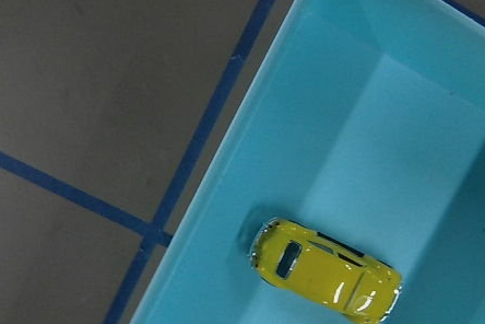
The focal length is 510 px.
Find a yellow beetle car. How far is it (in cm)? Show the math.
Position in the image: (294, 257)
Endpoints: (255, 240), (395, 304)
Size in pixels = √((395 − 255)² + (304 − 240)²) = 154 px
Actual size ≈ 11.0 cm
Distance = focal length × actual size ÷ size in pixels = 510 × 11.0 ÷ 154 = 36.4 cm
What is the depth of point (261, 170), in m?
0.360
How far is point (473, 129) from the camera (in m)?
0.366
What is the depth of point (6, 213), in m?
0.355
